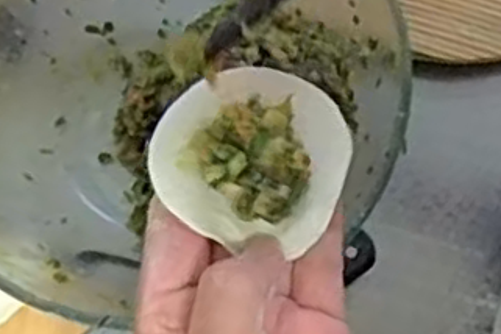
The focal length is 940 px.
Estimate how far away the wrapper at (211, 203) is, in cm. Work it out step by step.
Opposite edges: (147, 162), (351, 162)
Real span ≈ 6.6 cm
Apparent span = 351 - 147 = 204 px
Depth = focal length × real span / apparent span = 940 × 6.6 / 204 = 30.4 cm
